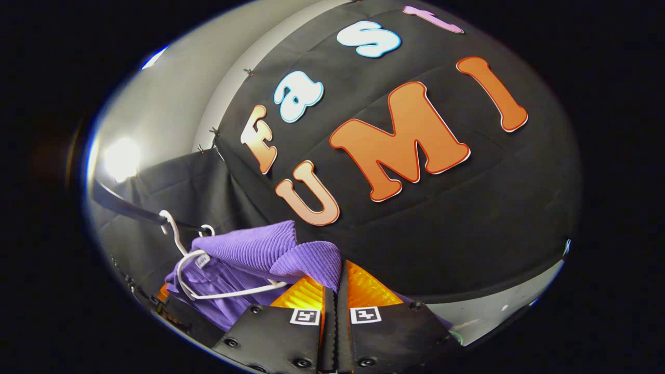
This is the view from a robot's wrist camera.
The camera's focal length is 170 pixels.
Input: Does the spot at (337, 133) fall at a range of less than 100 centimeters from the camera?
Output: Yes
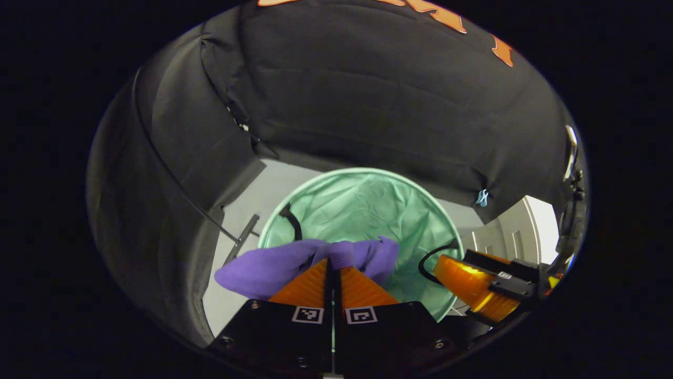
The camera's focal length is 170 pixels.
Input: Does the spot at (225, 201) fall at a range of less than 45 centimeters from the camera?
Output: No
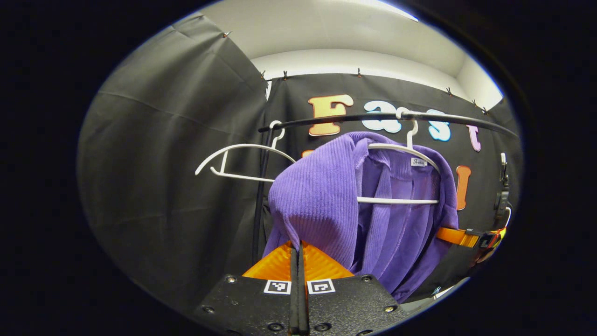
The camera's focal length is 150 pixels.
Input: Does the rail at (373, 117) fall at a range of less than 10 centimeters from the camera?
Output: No
